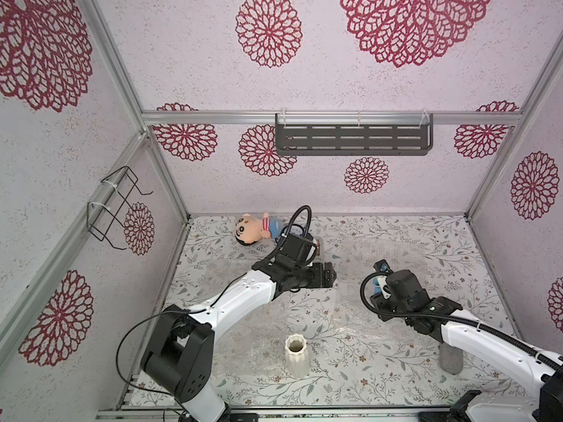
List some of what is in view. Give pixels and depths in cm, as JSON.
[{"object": "cream ribbed vase", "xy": [297, 362], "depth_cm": 72.8}]
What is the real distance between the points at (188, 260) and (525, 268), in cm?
115.1
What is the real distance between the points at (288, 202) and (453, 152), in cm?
64.8
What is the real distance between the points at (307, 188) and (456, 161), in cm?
56.0
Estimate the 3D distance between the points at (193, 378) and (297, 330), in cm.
49.3
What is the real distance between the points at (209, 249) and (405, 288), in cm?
76.2
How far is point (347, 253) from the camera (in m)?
1.112
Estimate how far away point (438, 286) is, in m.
1.032
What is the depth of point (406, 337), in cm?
91.5
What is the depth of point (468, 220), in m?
1.266
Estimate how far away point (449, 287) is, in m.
1.024
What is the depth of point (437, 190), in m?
1.200
